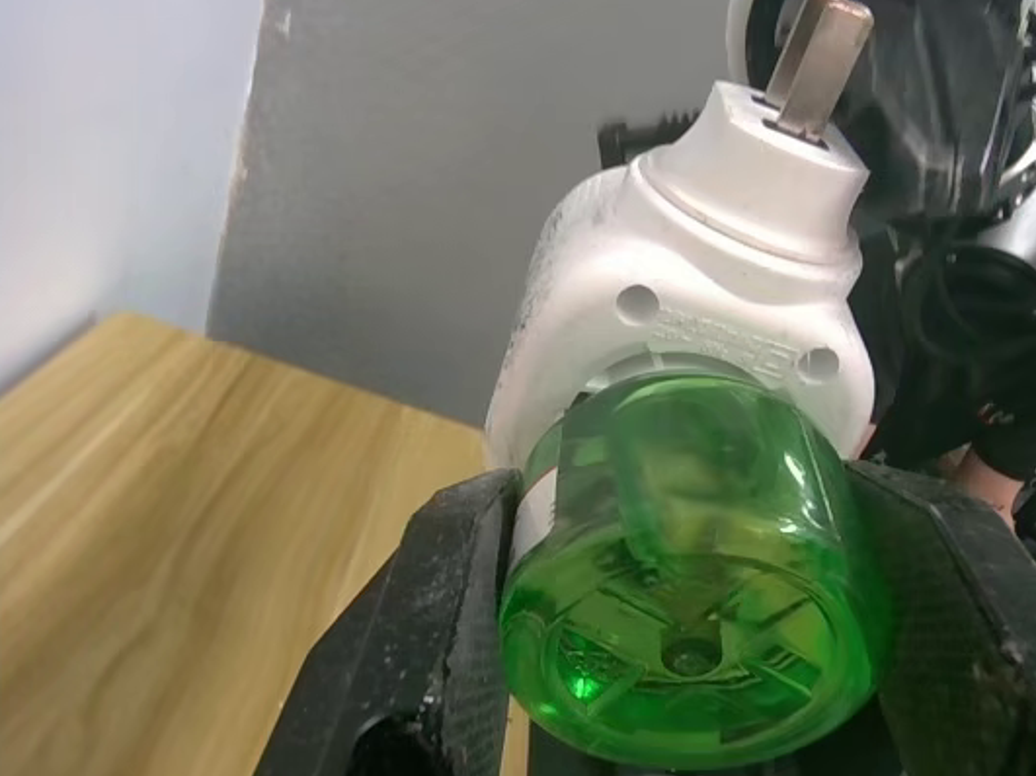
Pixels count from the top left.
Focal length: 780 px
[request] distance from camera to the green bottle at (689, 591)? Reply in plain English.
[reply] It's about 76 mm away.
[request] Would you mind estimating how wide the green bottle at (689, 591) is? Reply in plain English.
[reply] Best guess: 37 mm.
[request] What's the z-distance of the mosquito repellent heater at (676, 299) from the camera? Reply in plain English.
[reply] It's roughly 98 mm from the lens.
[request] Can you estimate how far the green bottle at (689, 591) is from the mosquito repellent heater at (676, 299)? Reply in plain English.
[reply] Best guess: 39 mm.
